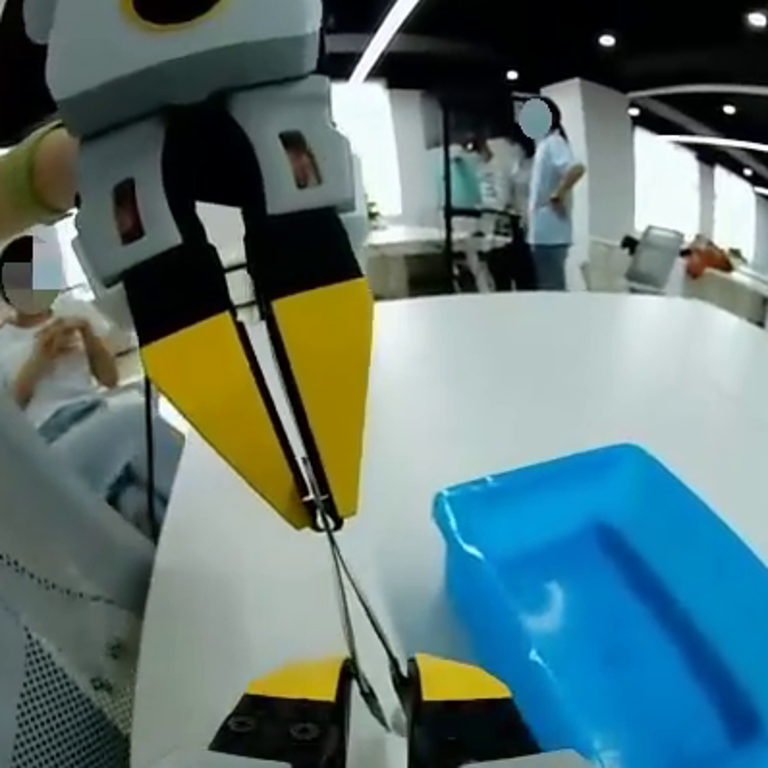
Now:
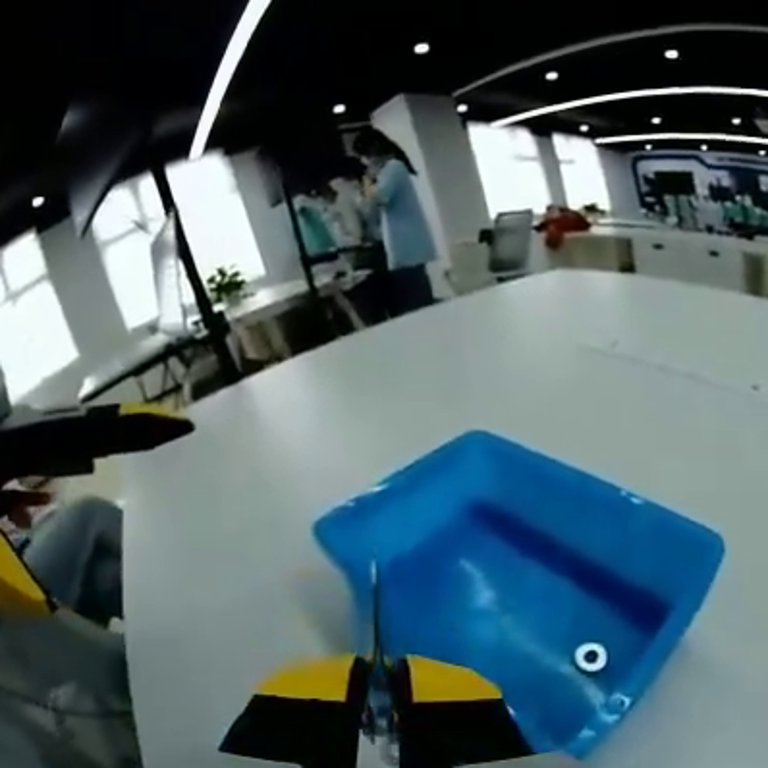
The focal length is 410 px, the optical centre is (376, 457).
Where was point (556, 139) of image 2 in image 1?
[718, 172]
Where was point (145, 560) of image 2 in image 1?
[209, 463]
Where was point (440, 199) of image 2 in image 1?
[592, 193]
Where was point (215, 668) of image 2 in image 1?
[254, 617]
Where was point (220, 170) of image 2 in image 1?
[382, 100]
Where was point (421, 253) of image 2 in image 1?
[562, 239]
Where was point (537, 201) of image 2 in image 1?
[687, 227]
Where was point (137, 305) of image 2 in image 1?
hidden
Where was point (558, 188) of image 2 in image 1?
[708, 220]
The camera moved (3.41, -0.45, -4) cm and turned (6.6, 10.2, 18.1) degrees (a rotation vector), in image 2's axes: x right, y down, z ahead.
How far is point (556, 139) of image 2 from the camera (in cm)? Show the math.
Match in image 1: (718, 172)
Lens distortion: too large to triangulate
Estimated depth ≈ 416.9 cm
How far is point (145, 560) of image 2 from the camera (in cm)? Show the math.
Match in image 1: (209, 463)
Lens distortion: too large to triangulate
Estimated depth ≈ 30.7 cm
